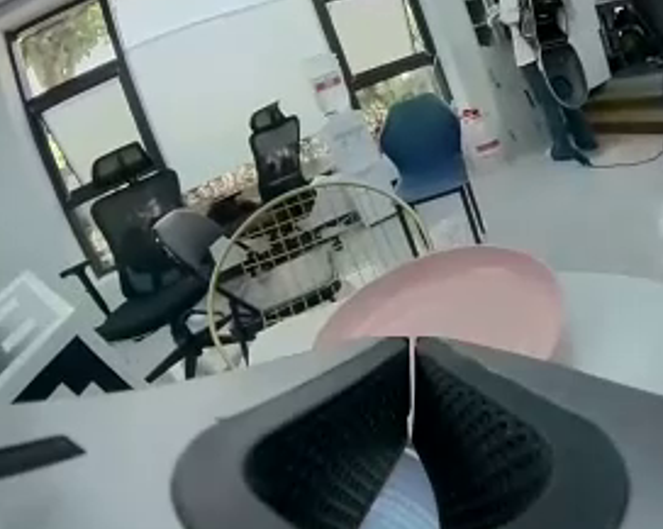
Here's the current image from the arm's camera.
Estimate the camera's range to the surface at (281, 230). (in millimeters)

Somewhere near 2392 mm.

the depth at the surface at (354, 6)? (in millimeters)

Depth: 2664 mm.

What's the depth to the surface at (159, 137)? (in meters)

2.828 m or so.

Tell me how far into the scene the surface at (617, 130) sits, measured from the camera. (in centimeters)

Estimated at 201.7 cm.

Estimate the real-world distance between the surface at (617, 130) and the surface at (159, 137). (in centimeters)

I get 355.4 cm.

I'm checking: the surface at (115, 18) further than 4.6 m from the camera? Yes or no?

No

